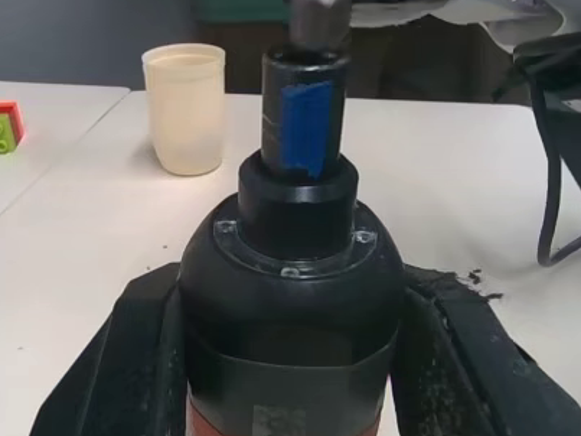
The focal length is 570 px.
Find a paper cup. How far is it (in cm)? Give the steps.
Pixel: (185, 106)
Edges: (147, 109), (225, 109)
Size in the image = 225 − 147 = 78 px
Real size ≈ 5.9 cm
Depth = focal length × real size / size in the image = 570 × 5.9 / 78 = 43.1 cm
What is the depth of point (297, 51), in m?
0.069
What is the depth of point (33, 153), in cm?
49.5
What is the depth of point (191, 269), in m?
0.081
